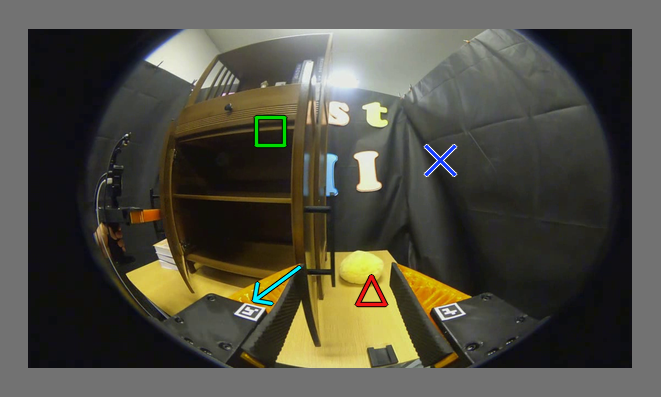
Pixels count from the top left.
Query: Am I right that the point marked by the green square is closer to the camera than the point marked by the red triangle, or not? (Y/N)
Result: Y
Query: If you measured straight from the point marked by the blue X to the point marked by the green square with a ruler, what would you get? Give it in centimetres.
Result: 79.1
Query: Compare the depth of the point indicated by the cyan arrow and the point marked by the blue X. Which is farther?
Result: point marked by the blue X
